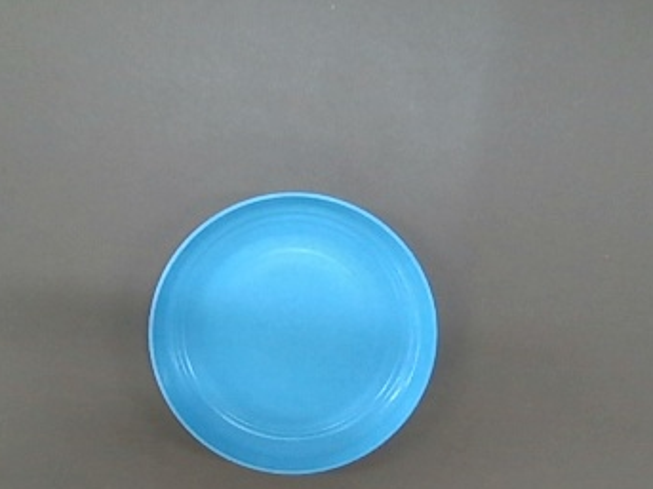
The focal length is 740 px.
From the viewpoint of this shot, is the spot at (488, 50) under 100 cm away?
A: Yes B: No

A

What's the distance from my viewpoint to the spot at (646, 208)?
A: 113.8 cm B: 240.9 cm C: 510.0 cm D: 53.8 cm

D

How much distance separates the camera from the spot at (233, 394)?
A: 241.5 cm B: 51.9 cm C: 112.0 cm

B

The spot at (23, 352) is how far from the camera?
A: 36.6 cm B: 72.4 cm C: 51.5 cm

C

